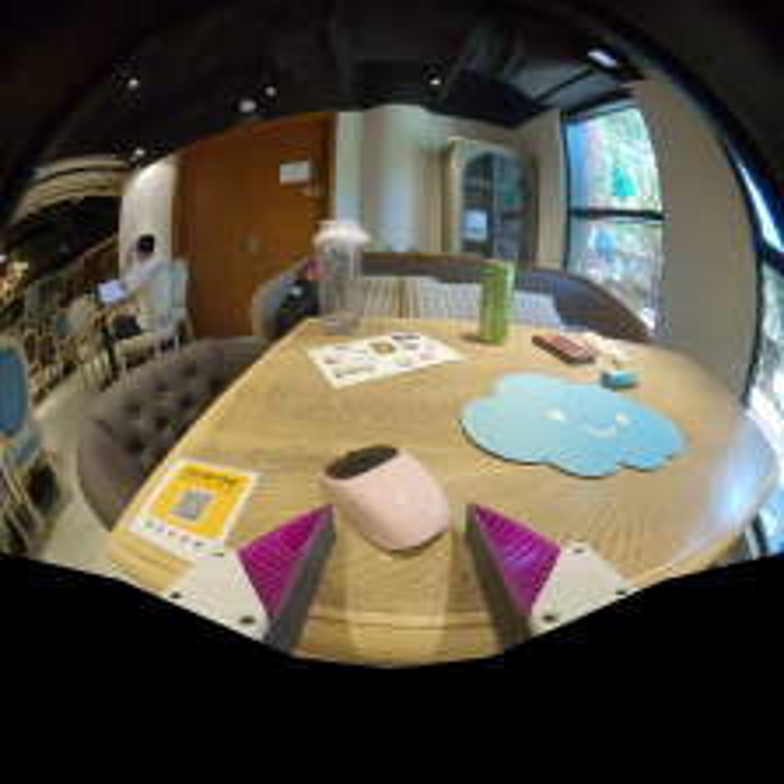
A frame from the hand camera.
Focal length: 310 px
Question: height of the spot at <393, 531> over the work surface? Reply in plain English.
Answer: Its height is 0.7 inches.

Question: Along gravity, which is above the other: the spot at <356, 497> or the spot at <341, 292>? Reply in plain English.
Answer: It's the spot at <341, 292>.

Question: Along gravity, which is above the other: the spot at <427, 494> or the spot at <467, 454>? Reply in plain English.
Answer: It's the spot at <427, 494>.

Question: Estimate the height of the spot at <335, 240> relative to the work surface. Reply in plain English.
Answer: Its height is 7.2 inches.

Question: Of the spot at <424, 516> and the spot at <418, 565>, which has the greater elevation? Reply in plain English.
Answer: The spot at <424, 516> is higher.

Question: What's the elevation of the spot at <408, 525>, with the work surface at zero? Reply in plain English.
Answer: It's 0.8 inches up.

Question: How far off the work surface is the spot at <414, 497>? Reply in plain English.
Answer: It's 1.1 inches up.

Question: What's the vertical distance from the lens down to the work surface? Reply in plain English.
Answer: The camera is at 6.9 inches.

